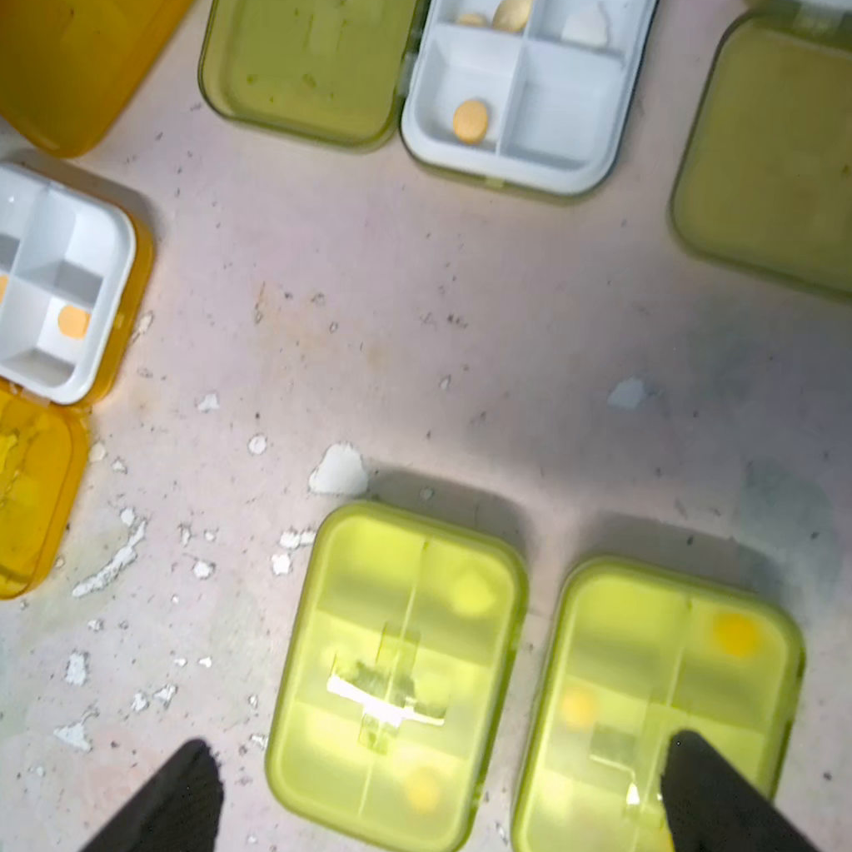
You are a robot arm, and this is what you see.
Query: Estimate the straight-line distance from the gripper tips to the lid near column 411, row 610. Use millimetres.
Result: 80
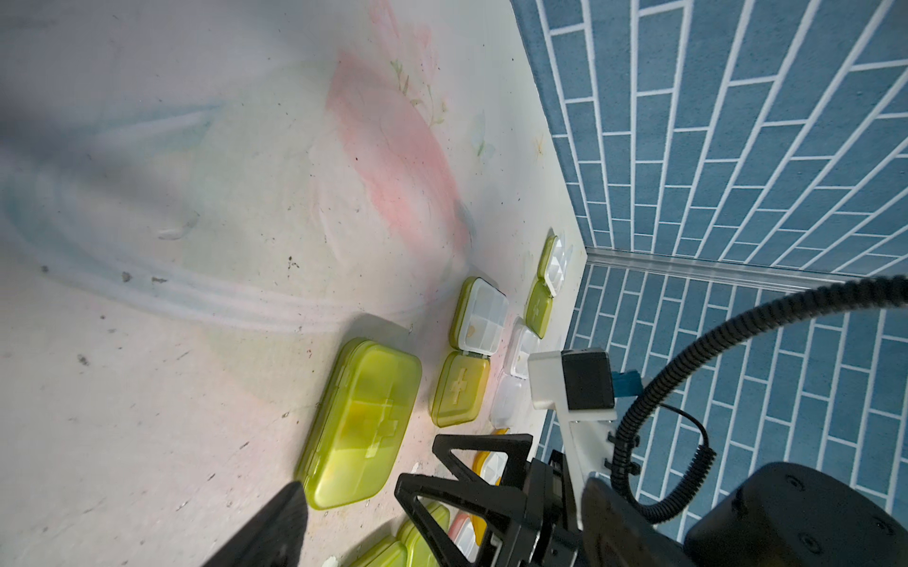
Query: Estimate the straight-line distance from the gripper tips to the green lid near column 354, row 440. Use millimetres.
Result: 124
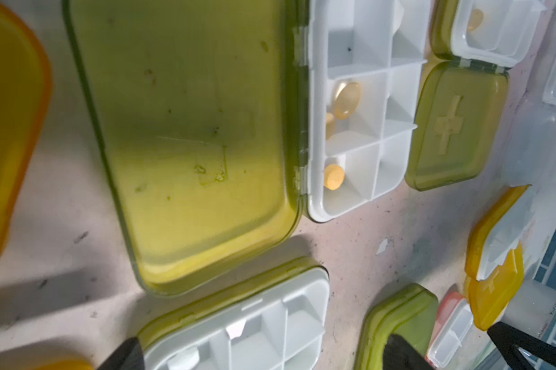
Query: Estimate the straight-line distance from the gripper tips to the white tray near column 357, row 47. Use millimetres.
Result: 106
